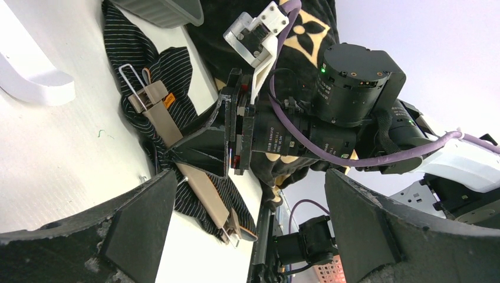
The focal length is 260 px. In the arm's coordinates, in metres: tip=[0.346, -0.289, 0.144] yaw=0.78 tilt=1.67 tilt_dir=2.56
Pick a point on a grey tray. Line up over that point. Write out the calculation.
Grey tray: pixel (171, 14)
Spot straight below the gripper: (83, 234)
Offset right in the picture: about -0.079 m, ignoring height (the point only appears right of the landing spot because of the viewpoint)
Offset up in the picture: about 0.282 m
Picture right, in the arm's axes = (cos(yaw), sin(yaw)) = (cos(0.78), sin(0.78)) = (0.711, 0.703)
Picture up, in the arm's axes = (-sin(yaw), cos(yaw)) = (-0.703, 0.711)
Move = offset right * picture right + offset up * picture up = -0.079 * (0.711, 0.703) + 0.282 * (-0.703, 0.711) = (-0.254, 0.145) m
Goal = tip + move = (0.346, -0.289) + (-0.254, 0.145) = (0.092, -0.144) m
Distance to move = sqrt((-0.254)^2 + 0.145^2) = 0.292 m
Lined up already (within 0.02 m)? 0.292 >= 0.02, so no
